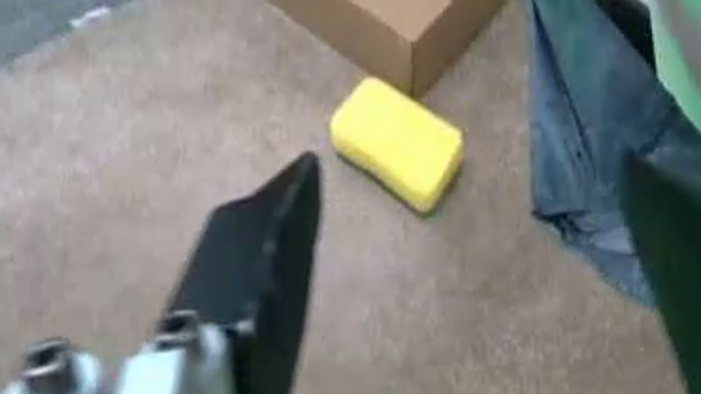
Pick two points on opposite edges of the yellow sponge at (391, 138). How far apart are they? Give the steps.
Physical span: about 10.9 cm
Edge pixels: (342, 105), (451, 179)
Span in the image = sqrt((451 - 342)^2 + (179 - 105)^2) = 132 px
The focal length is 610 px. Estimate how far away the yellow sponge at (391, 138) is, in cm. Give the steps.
Distance from the camera = focal length * physical span / span in the image = 610 * 10.9 / 132 = 50.4 cm
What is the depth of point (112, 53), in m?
0.605
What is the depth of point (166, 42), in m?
0.616
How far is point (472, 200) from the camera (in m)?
0.548
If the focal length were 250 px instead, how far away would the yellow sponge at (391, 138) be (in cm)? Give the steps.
Distance from the camera = focal length * physical span / span in the image = 250 * 10.9 / 132 = 20.6 cm
